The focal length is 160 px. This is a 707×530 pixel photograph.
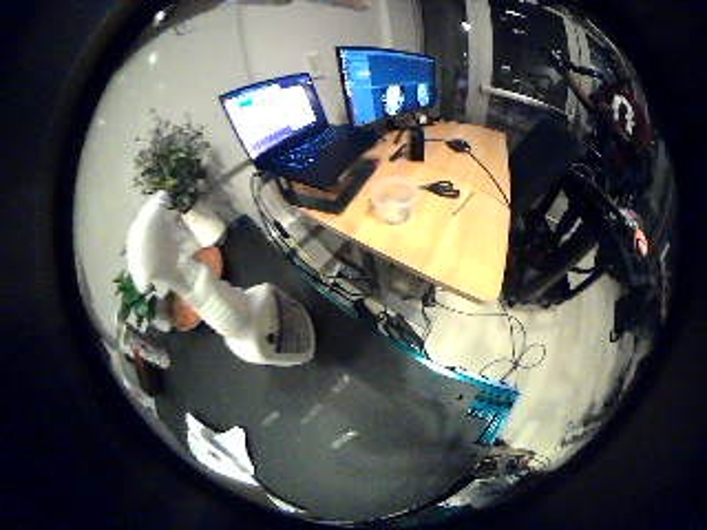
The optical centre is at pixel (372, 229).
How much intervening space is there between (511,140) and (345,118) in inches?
66.66

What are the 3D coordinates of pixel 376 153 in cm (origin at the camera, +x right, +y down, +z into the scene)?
(0.4, -32.9, 74.2)

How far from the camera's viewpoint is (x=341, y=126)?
58.2cm

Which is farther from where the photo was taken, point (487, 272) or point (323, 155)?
point (323, 155)

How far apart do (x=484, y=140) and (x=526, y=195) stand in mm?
546

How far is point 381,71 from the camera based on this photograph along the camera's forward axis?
0.618 m

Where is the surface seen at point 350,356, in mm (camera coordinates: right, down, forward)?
(-40, 208, 214)

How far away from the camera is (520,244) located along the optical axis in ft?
3.034

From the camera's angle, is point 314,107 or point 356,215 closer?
point 356,215

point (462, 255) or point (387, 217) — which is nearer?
point (462, 255)

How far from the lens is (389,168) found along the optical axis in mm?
622

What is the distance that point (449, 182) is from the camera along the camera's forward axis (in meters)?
0.501

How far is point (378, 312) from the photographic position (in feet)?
3.072

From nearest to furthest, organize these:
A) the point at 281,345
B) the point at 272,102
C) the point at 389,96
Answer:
the point at 281,345 → the point at 272,102 → the point at 389,96

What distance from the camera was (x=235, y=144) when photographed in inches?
16.95

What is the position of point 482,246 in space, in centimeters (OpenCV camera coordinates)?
(24.3, 5.1, 33.7)

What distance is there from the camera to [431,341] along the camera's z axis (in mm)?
815

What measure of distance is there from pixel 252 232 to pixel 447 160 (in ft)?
2.510

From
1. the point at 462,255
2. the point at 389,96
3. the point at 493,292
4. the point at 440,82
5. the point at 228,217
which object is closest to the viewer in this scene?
the point at 493,292

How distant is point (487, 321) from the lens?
0.822 m

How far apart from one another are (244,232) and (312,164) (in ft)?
1.060

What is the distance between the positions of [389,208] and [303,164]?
251 millimetres

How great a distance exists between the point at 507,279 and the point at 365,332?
1.126 metres
